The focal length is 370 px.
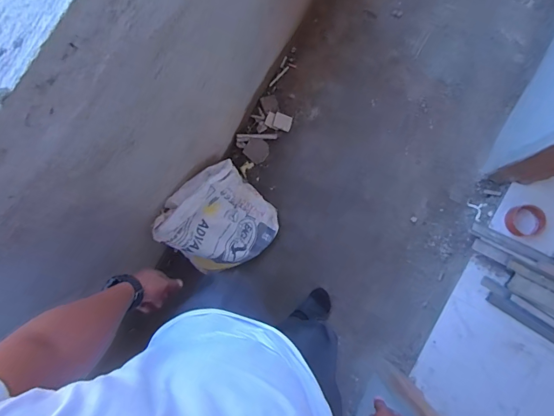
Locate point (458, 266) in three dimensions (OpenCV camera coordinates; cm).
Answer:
(66.0, 21.2, 136.2)

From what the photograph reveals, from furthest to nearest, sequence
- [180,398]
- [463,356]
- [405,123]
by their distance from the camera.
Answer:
[405,123], [463,356], [180,398]

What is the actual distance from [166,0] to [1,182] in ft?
1.505

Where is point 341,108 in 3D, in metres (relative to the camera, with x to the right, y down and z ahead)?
(0.274, -0.428, 1.583)

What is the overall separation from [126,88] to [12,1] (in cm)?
24.5

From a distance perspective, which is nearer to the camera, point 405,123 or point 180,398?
point 180,398

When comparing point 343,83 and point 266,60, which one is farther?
point 343,83

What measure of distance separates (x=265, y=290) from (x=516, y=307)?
90.2 centimetres

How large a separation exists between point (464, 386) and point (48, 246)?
1.362 m

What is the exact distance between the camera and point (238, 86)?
4.223 feet

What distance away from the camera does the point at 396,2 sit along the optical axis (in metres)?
1.659

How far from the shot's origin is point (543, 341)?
1.277 meters

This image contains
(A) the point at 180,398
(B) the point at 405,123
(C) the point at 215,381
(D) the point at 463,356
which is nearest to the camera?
(A) the point at 180,398

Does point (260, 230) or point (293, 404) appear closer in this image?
point (293, 404)

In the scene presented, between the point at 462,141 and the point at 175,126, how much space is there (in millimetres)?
1114

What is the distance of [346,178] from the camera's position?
1.550 meters

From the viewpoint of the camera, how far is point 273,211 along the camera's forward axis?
1.486 metres

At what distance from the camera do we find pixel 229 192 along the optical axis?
136.9 cm

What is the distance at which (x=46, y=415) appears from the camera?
253 millimetres

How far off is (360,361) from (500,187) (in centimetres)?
84.0

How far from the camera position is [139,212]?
1.113m

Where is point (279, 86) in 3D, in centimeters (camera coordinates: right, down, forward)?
(1.1, -52.7, 160.0)

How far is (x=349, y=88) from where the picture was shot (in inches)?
62.69
